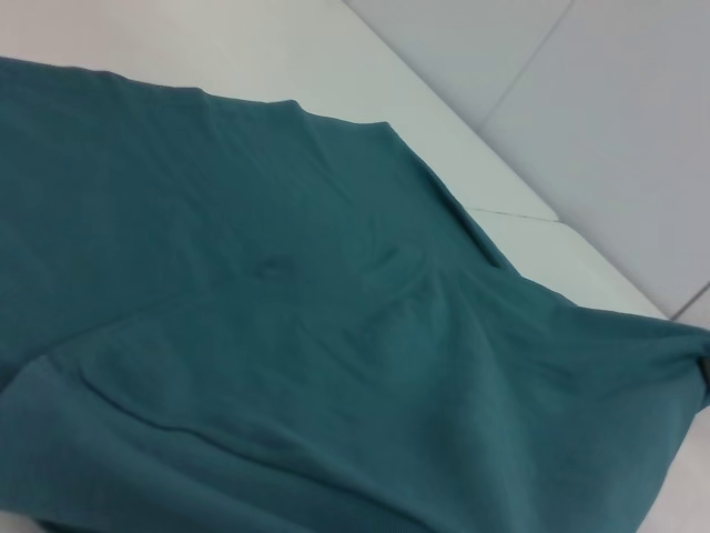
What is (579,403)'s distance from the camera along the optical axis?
19.29 inches

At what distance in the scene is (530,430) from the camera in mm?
435

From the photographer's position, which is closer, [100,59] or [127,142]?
[127,142]

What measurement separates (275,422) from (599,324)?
38.7 centimetres

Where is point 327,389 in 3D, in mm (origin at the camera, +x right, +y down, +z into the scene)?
(-10, 62, 353)

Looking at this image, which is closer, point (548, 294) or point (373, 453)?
point (373, 453)

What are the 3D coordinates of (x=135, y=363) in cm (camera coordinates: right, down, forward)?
(-9.1, 4.0, 29.2)

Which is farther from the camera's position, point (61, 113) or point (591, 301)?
point (591, 301)

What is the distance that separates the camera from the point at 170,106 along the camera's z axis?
50.3cm

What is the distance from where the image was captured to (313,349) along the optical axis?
1.220 ft

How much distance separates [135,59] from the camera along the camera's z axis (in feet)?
1.75

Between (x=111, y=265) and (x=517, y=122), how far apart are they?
0.76m

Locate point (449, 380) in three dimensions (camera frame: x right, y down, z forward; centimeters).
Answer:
(6.4, 6.8, 42.0)

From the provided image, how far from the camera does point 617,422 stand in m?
0.49

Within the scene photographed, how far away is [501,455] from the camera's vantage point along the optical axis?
386mm

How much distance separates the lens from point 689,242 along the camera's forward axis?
2.693 ft

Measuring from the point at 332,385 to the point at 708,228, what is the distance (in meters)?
0.64

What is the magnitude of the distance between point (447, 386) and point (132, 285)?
19.6cm

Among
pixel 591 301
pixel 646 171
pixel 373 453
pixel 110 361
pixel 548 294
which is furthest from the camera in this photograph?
pixel 646 171

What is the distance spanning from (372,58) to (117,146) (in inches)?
25.73

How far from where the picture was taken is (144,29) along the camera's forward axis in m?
0.59

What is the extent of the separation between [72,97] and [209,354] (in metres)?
0.22

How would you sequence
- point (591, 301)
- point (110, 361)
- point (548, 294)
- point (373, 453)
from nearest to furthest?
point (110, 361)
point (373, 453)
point (548, 294)
point (591, 301)
